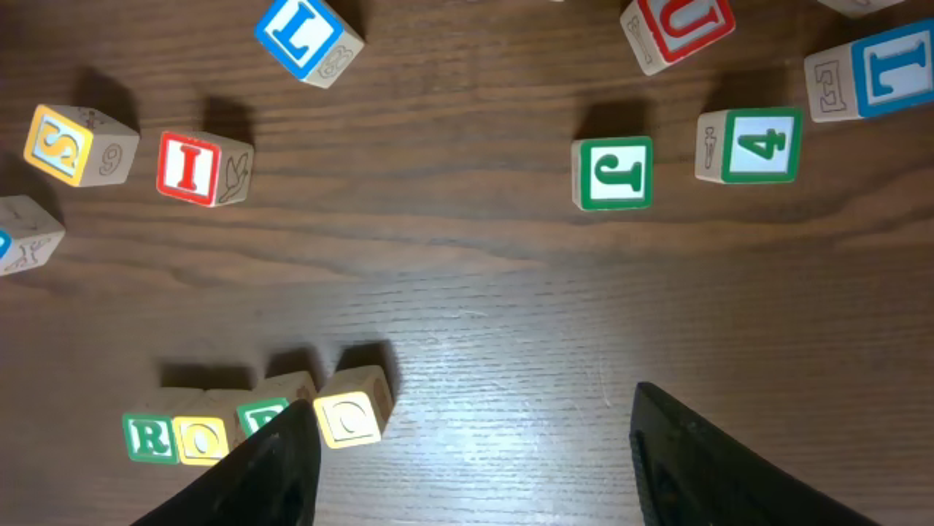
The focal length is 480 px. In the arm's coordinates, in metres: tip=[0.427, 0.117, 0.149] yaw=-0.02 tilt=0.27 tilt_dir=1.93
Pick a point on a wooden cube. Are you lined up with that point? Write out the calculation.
Wooden cube: pixel (355, 396)
Where the gripper would land: (494, 273)
Gap right in the image ≈ -0.068 m
Gap up in the image ≈ -0.059 m
Image right, in the arm's axes = (cos(yaw), sin(yaw)) = (cos(-0.02), sin(-0.02)) = (1.000, -0.020)
Image up, in the arm's axes = (-sin(yaw), cos(yaw)) = (0.020, 1.000)
Move = gap right × image right + gap up × image up = -0.068 × (1.000, -0.020) + (-0.059) × (0.020, 1.000) = (-0.069, -0.058) m
Goal = tip + move = (0.427, 0.117) + (-0.069, -0.058) = (0.358, 0.059) m
Length of the move = √((-0.069)² + (-0.058)²) = 0.090 m
Lined up (within 0.02 m)? 0.090 ≥ 0.02, so no
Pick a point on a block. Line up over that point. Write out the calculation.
Block: pixel (82, 145)
Where the gripper would land: (494, 273)
Gap right in the image ≈ -0.194 m
Gap up in the image ≈ 0.064 m
Image right, in the arm's axes = (cos(yaw), sin(yaw)) = (cos(-0.02), sin(-0.02)) = (1.000, -0.020)
Image up, in the arm's axes = (-sin(yaw), cos(yaw)) = (0.020, 1.000)
Move = gap right × image right + gap up × image up = -0.194 × (1.000, -0.020) + 0.064 × (0.020, 1.000) = (-0.193, 0.068) m
Goal = tip + move = (0.427, 0.117) + (-0.193, 0.068) = (0.234, 0.185) m
Length of the move = √((-0.193)² + 0.068²) = 0.205 m
Already lined up (within 0.02 m)? 0.205 ≥ 0.02, so no
